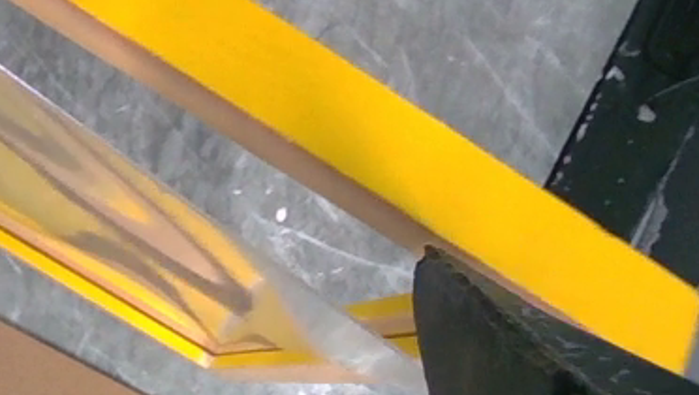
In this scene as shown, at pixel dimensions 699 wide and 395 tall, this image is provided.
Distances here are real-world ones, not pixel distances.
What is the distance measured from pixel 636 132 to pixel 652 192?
0.038 meters

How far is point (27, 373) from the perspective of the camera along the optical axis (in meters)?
0.436

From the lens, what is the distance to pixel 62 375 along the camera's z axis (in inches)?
17.36

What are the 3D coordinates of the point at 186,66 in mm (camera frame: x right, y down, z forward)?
(-29, -23, 139)

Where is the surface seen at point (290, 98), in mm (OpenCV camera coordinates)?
(-11, -18, 146)

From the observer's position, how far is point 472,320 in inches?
4.60

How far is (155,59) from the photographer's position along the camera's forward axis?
5.50 inches

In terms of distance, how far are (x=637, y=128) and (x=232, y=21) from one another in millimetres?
428

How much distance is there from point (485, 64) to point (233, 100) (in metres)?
0.375

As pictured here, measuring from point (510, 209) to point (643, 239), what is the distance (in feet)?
1.296

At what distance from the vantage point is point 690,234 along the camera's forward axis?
1.749ft

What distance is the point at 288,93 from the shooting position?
0.479ft

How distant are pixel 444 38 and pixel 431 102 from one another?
0.039m

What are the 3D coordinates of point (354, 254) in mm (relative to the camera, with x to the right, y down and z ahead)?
(1, 33, 484)

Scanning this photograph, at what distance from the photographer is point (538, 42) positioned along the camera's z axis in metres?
0.506

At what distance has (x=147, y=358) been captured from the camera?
45.6cm

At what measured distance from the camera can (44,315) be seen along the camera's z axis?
440 mm

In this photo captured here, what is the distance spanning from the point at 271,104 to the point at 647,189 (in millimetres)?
427
